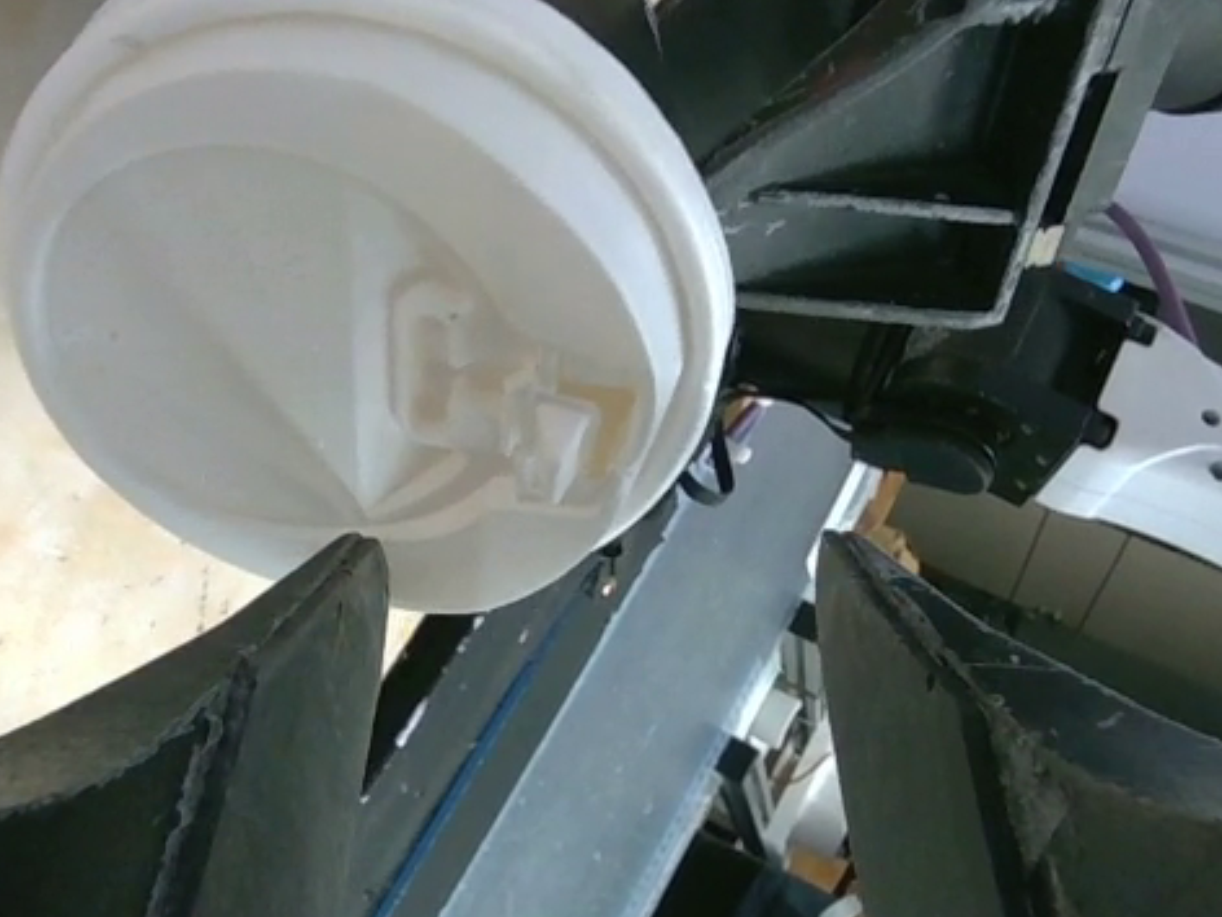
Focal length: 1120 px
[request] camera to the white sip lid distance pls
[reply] 12.7 centimeters or so.
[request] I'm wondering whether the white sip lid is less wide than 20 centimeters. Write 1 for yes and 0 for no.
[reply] 1
